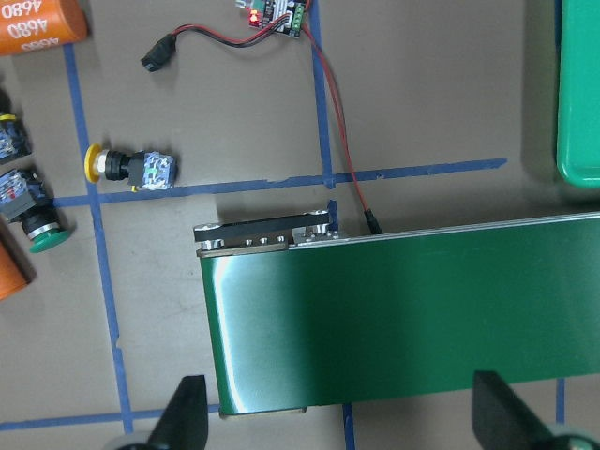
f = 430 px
What direction, left or right, puts the gripper in line with the green button at [33, 219]?
left
would 50 centimetres of forward travel leave the gripper short of the green button at [33, 219]
(yes/no)
no
